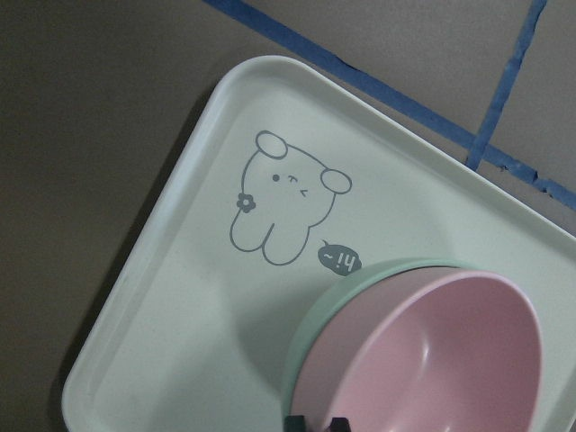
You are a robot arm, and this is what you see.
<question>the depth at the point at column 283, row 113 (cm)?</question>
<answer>About 22 cm.</answer>
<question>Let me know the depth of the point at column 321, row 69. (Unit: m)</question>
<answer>Close to 0.22 m.</answer>
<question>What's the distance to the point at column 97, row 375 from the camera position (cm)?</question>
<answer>Around 21 cm.</answer>
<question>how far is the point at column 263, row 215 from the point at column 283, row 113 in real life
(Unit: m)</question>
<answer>0.05 m</answer>
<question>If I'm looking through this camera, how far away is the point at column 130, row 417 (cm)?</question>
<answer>Close to 22 cm.</answer>
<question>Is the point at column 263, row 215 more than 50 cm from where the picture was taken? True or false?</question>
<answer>false</answer>
